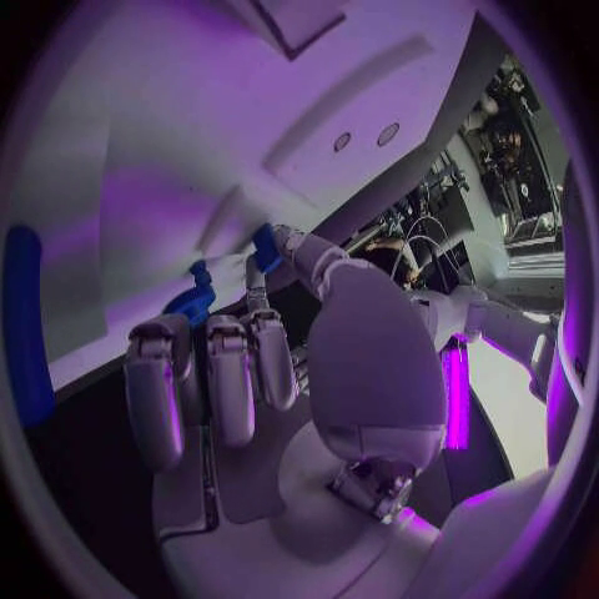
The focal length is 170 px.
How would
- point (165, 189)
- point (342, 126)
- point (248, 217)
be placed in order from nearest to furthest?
point (165, 189), point (342, 126), point (248, 217)

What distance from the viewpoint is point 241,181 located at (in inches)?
3.17

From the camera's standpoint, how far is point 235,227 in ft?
0.363

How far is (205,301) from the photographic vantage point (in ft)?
0.542

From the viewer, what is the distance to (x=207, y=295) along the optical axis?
0.165 m

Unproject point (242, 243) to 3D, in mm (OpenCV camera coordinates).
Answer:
(-45, -38, 138)

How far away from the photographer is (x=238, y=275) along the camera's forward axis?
0.699ft

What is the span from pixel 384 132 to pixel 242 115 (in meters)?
0.112

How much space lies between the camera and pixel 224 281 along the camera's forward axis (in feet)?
0.642

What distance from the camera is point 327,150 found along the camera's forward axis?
0.089m

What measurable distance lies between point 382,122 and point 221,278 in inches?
7.64

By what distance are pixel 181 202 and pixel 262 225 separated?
0.238ft

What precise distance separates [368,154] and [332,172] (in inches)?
1.54

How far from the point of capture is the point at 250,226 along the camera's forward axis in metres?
0.123

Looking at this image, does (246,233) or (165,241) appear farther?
(246,233)

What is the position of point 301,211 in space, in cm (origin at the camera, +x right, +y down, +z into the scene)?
(0.6, -6.8, 15.5)

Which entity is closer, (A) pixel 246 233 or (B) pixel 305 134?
(B) pixel 305 134

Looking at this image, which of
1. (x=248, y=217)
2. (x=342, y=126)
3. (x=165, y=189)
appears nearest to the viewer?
(x=165, y=189)

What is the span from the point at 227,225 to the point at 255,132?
0.054 meters

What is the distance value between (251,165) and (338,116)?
0.167 ft

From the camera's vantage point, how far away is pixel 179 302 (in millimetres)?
140

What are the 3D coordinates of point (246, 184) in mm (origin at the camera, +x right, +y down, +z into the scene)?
(-28, -52, 84)

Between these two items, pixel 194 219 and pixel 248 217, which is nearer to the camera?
pixel 194 219
